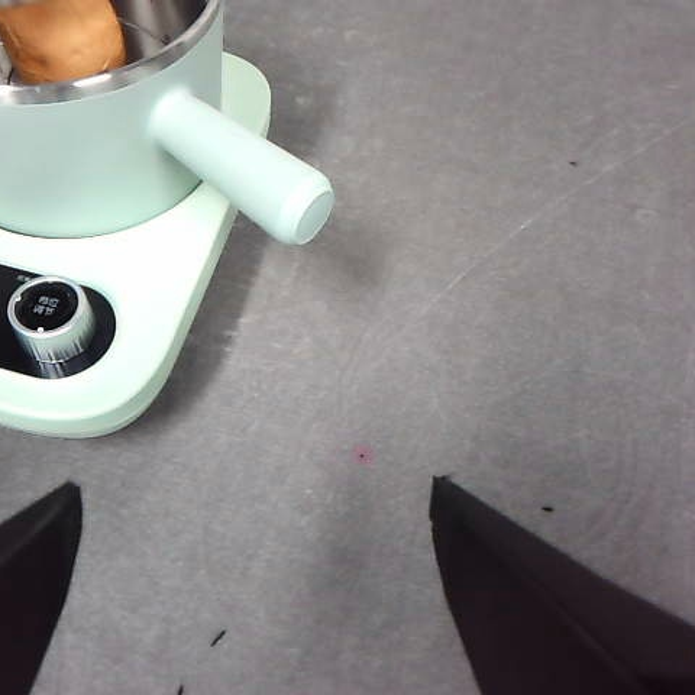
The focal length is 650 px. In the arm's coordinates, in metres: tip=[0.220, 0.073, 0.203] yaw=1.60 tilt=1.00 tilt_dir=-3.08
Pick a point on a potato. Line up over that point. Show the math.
Potato: at (62, 36)
Spot straight below the gripper: (271, 677)
Gap right in the picture ≈ -0.090 m
Gap up in the picture ≈ 0.236 m
Picture right, in the arm's axes = (cos(yaw), sin(yaw)) = (cos(1.60), sin(1.60)) = (-0.029, 1.000)
Picture up, in the arm's axes = (-sin(yaw), cos(yaw)) = (-1.000, -0.029)
Move = gap right × picture right + gap up × picture up = -0.090 × (-0.029, 1.000) + 0.236 × (-1.000, -0.029) = (-0.233, -0.097) m
New position = tip + move = (0.220, 0.073) + (-0.233, -0.097) = (-0.013, -0.024) m
Distance to move = √((-0.233)² + (-0.097)²) = 0.252 m
Lined up before moving (within 0.02 m)? 0.252 ≥ 0.02, so no
